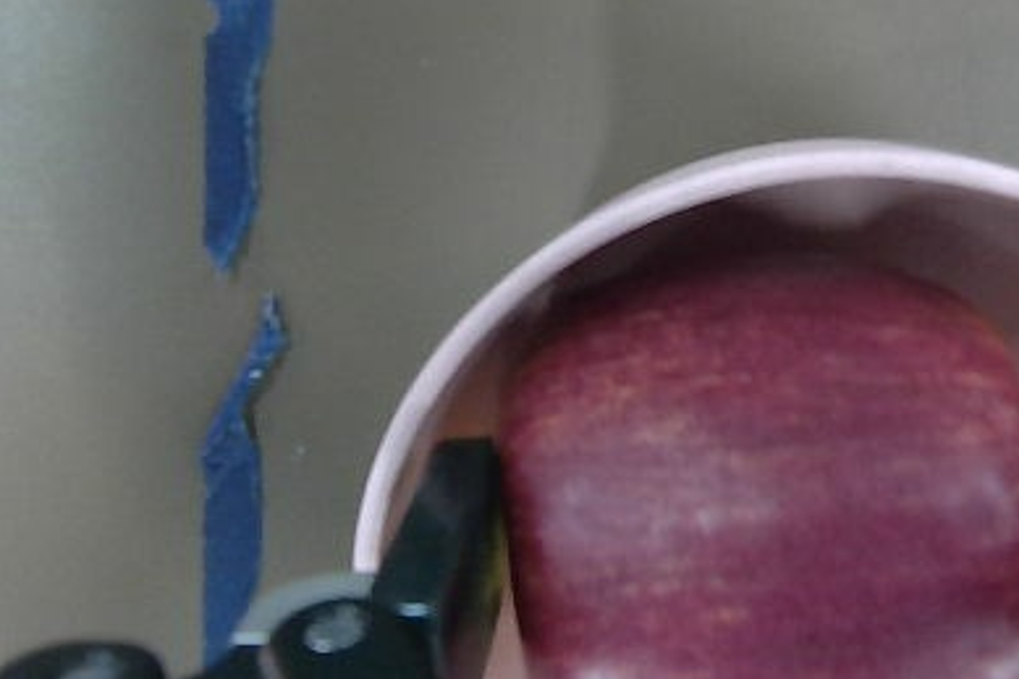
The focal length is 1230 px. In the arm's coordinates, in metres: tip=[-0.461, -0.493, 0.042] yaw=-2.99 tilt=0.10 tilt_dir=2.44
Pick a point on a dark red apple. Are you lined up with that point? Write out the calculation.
Dark red apple: pixel (792, 572)
Where the gripper would land: (777, 497)
Offset right in the image ≈ -0.002 m
Offset up in the image ≈ 0.006 m (as if seen from straight overhead; perspective puts the point's pixel below the landing spot)
Image right, in the arm's axes = (cos(yaw), sin(yaw)) = (cos(-2.99), sin(-2.99)) = (-0.989, -0.151)
Image up, in the arm's axes = (-sin(yaw), cos(yaw)) = (0.151, -0.989)
Move = offset right × image right + offset up × image up = -0.002 × (-0.989, -0.151) + 0.006 × (0.151, -0.989) = (0.003, -0.006) m
New position = tip + move = (-0.461, -0.493) + (0.003, -0.006) = (-0.458, -0.499) m
Distance to move = √(0.003² + (-0.006)²) = 0.007 m
Lined up (within 0.02 m)? 0.007 < 0.02, so yes
